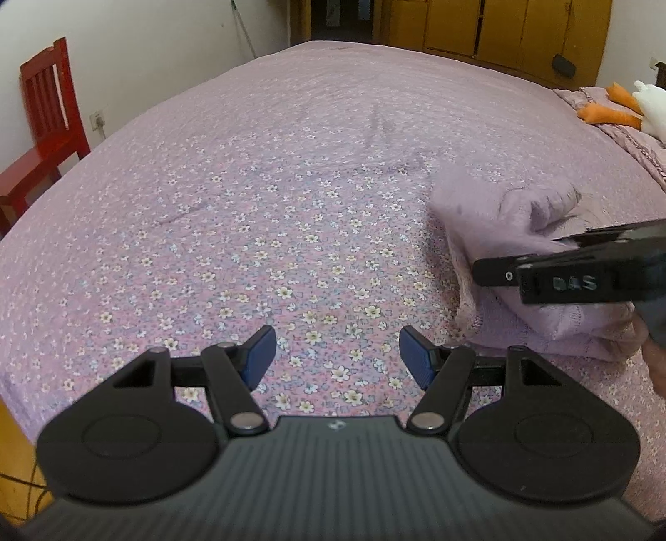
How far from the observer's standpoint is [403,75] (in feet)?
2.50

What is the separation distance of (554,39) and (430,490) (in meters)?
2.90

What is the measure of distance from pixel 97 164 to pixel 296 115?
38.2 centimetres

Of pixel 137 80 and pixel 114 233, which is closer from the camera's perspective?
pixel 114 233

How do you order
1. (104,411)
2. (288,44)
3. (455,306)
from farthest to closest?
(288,44) → (455,306) → (104,411)

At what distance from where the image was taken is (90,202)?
0.34 metres

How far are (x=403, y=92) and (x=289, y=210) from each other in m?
0.50

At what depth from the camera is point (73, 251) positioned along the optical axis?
0.27 meters

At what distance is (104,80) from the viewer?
1.10 metres

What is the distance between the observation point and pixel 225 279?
0.26 m

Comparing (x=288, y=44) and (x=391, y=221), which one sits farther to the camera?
(x=288, y=44)

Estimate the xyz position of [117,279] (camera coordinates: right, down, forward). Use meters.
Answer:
(-0.216, 0.019, 0.250)

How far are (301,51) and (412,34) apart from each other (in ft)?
5.54

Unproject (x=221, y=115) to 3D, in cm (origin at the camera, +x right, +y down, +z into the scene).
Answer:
(-22.0, -27.5, 51.6)

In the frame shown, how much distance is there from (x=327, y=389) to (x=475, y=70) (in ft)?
4.30

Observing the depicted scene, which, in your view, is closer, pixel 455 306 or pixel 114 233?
pixel 455 306

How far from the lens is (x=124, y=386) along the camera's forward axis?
0.224ft

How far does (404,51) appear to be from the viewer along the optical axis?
3.744 feet

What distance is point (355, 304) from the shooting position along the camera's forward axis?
0.796 feet

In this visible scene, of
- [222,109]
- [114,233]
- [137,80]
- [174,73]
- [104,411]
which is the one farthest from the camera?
[174,73]

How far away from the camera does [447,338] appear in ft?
0.73

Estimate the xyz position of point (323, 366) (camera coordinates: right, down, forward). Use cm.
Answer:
(-0.9, 7.3, 20.7)

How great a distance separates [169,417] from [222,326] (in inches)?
6.95
